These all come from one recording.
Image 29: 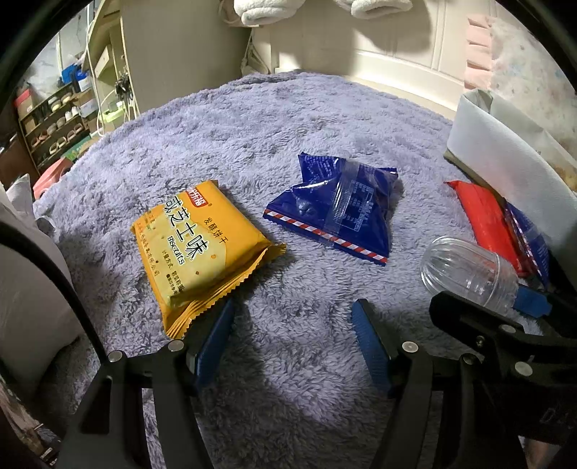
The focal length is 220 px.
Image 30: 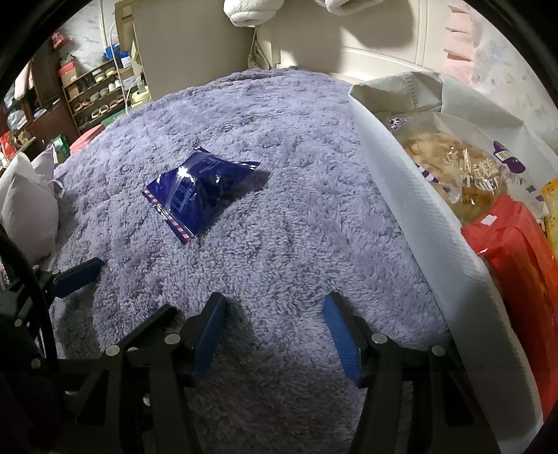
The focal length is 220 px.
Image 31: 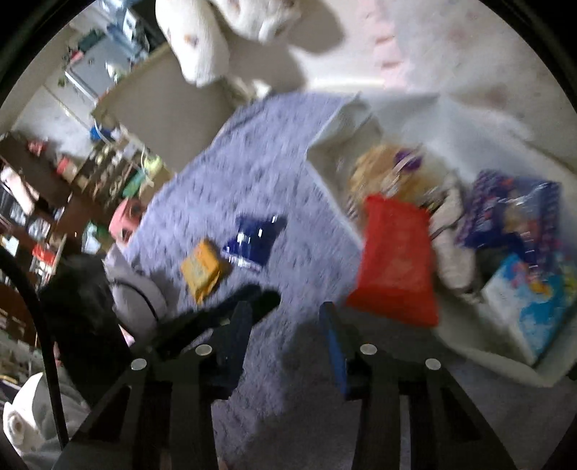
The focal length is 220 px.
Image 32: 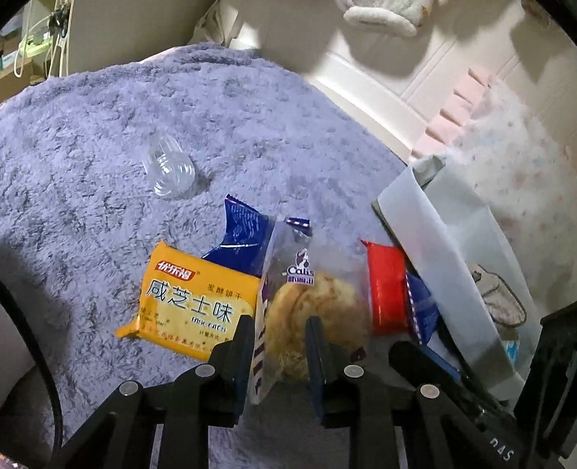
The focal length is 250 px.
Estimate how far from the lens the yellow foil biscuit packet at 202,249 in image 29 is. 11.1 cm.
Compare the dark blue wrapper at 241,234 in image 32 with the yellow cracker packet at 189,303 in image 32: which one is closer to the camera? The yellow cracker packet.
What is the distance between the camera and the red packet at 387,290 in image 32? 23.7 cm.
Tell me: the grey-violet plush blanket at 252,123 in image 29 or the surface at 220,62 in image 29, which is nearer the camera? The grey-violet plush blanket at 252,123 in image 29.
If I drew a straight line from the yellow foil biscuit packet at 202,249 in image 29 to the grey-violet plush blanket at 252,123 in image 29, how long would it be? 19.9 cm.
